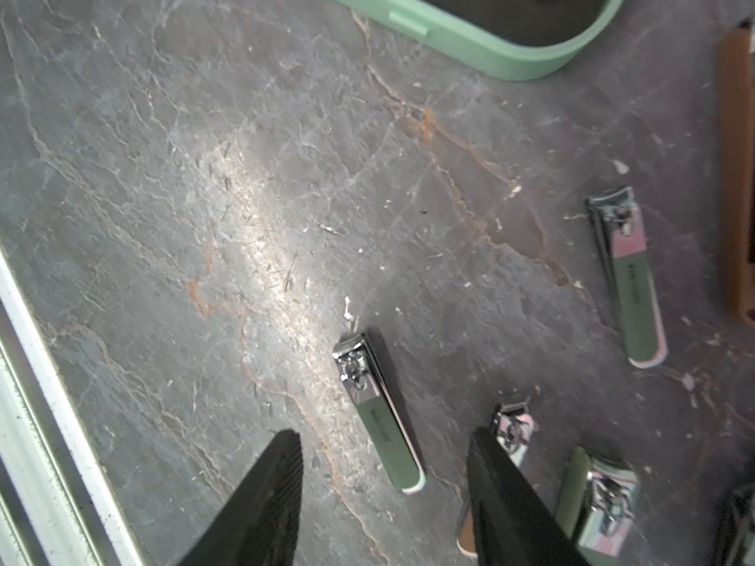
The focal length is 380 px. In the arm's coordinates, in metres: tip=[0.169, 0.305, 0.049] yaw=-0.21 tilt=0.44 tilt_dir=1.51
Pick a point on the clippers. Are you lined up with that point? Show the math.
Clippers: at (378, 412)
Going straight down, the gripper lands at: (394, 405)
Offset right in the image ≈ -0.005 m
Offset up in the image ≈ -0.002 m
Image right, in the arm's axes = (cos(yaw), sin(yaw)) = (cos(-0.21), sin(-0.21)) = (0.978, -0.208)
Image up, in the arm's axes = (-sin(yaw), cos(yaw)) = (0.208, 0.978)
Move = offset right × image right + offset up × image up = -0.005 × (0.978, -0.208) + (-0.002) × (0.208, 0.978) = (-0.005, -0.001) m
Target = tip + move = (0.169, 0.305) + (-0.005, -0.001) = (0.164, 0.304) m
Length of the move = √((-0.005)² + (-0.001)²) = 0.005 m
Lined up (within 0.02 m)? 0.005 < 0.02, so yes
